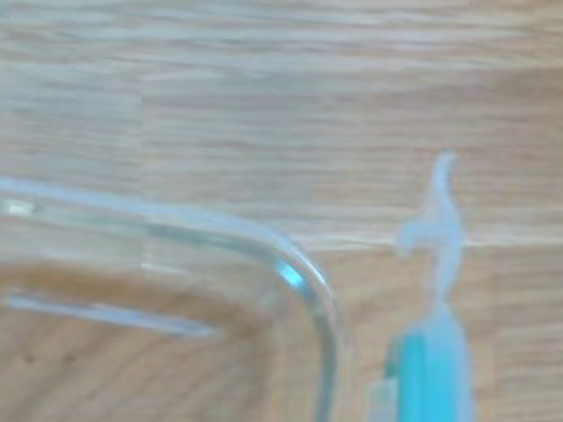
Along the camera's viewing axis, pixel (369, 300) is 36.1 cm out.
The z-distance from the camera to pixel (97, 48) is 36.1 cm.
Pixel (107, 3) lies at roughly 36.3 cm from the camera.
The camera sees pixel (322, 234) at a depth of 36.2 cm.
From pixel (471, 304) to pixel (107, 3) it is 13.9 cm.
